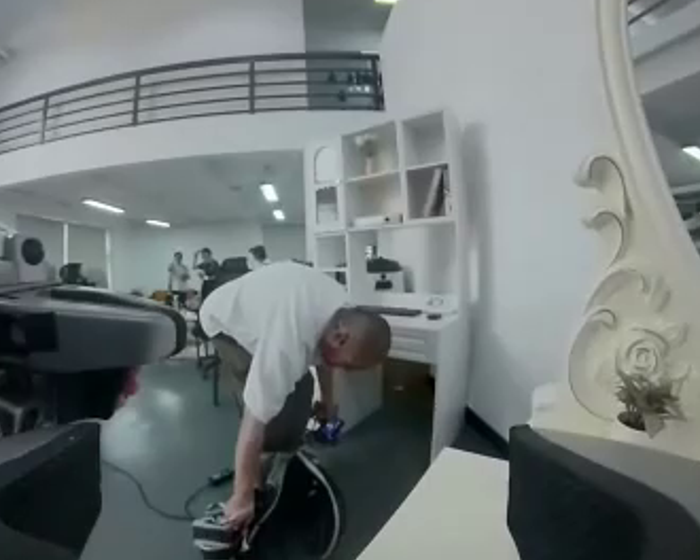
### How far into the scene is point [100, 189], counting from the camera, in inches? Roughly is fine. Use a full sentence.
Point [100, 189] appears at a camera distance of 137 in.

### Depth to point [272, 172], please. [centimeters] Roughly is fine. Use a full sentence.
The distance between the lens and point [272, 172] is 380 cm.

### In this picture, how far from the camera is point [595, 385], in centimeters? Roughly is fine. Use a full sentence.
In this image, the depth of point [595, 385] is roughly 34 cm.

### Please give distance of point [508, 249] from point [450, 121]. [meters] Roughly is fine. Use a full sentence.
Measured in 3D, the distance from point [508, 249] to point [450, 121] is 0.75 m.

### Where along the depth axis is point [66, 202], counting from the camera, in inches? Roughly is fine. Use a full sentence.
Point [66, 202] is at a depth of 145 in.

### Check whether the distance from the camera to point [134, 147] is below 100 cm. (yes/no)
No

